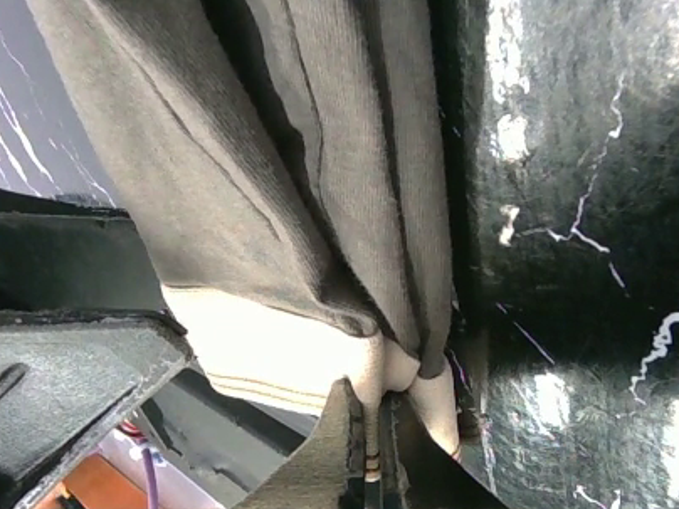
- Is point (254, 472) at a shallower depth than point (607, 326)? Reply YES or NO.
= NO
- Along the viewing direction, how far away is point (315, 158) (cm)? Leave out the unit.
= 11.0
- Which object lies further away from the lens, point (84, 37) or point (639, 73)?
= point (84, 37)
